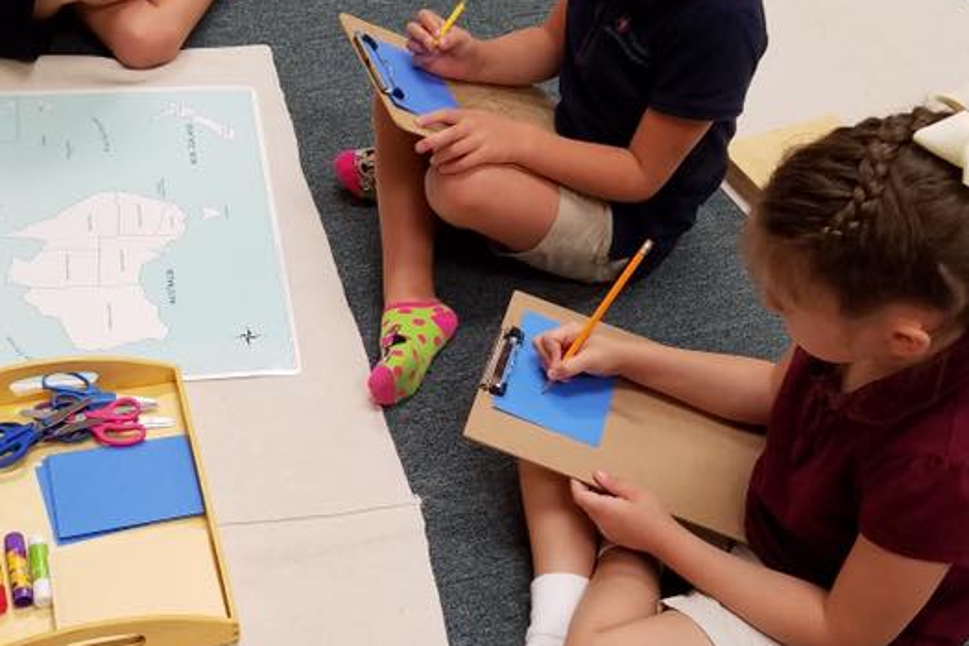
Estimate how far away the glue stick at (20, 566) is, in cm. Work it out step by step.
Edge pixels: (12, 532), (24, 608)
Actual span: about 6.4 cm
Apparent span = sqrt((24 - 12)^2 + (608 - 532)^2) = 77 px
Focal length: about 1380 px
Distance from the camera = focal length * actual span / apparent span = 1380 * 6.4 / 77 = 114.7 cm
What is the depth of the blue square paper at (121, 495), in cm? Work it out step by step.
Edge pixels: (43, 502), (197, 470)
Actual span: about 13.8 cm
Apparent span = sqrt((197 - 43)^2 + (502 - 470)^2) = 157 px
Distance from the camera = focal length * actual span / apparent span = 1380 * 13.8 / 157 = 121.3 cm
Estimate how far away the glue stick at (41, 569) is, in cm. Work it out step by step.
Edge pixels: (37, 539), (43, 608)
Actual span: about 5.7 cm
Apparent span = sqrt((43 - 37)^2 + (608 - 539)^2) = 69 px
Distance from the camera = focal length * actual span / apparent span = 1380 * 5.7 / 69 = 114.0 cm
